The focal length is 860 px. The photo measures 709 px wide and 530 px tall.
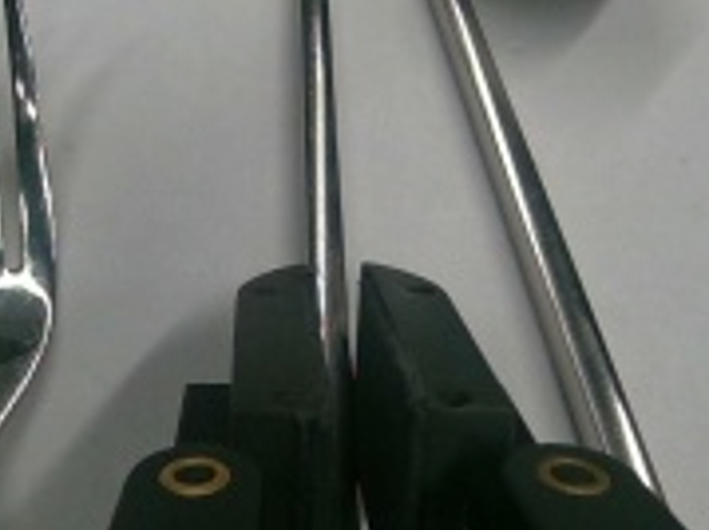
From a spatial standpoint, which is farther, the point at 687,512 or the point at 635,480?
the point at 687,512

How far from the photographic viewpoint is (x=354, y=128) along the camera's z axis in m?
0.13

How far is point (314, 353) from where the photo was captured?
0.08 metres

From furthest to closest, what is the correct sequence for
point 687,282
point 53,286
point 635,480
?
point 687,282 → point 53,286 → point 635,480

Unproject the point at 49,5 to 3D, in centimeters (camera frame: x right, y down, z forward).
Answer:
(-4.8, -4.1, 13.1)

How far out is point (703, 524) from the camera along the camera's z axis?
0.12m

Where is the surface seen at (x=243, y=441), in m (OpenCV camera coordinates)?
(-0.010, 0.016, 0.076)

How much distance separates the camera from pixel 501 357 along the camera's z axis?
0.12 meters

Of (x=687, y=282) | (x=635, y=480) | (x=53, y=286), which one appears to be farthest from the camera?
(x=687, y=282)

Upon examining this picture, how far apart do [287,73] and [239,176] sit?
2.0 centimetres

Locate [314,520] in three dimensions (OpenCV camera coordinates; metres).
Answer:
(-0.004, 0.023, 0.078)

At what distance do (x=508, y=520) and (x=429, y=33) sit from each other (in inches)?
3.69

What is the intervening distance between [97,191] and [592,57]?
0.273 ft

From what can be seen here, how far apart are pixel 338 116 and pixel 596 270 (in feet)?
0.14

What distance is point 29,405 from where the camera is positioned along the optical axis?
106mm

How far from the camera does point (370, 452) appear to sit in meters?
0.09

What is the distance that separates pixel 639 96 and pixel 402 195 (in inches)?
1.78

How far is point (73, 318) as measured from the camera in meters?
0.11

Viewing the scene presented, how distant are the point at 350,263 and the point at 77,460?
0.04 m

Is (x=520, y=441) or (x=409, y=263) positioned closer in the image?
(x=520, y=441)

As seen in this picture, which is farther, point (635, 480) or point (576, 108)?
point (576, 108)

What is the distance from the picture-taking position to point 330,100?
0.437 feet

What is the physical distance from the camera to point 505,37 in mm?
145
